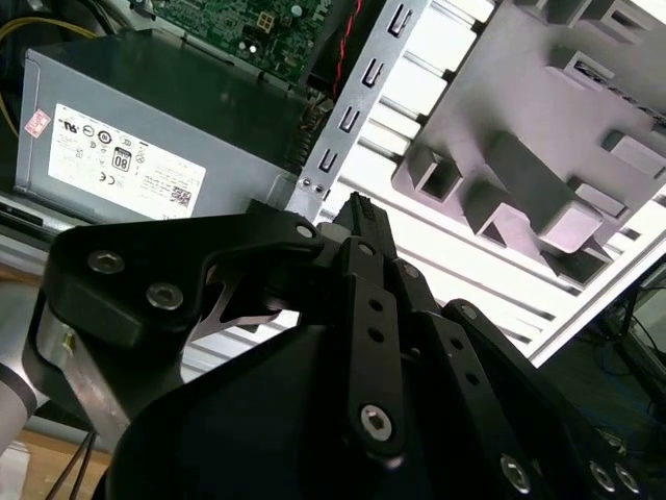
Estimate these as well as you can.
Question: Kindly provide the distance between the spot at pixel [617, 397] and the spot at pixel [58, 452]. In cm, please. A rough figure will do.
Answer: About 198 cm

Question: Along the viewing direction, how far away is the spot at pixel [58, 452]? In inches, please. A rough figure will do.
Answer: About 33 in

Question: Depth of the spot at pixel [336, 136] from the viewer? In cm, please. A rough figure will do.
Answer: About 19 cm

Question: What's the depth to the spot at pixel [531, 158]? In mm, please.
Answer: About 302 mm

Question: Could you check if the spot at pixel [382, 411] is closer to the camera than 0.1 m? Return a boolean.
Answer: True

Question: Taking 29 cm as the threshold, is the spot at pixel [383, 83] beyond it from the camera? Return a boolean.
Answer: False

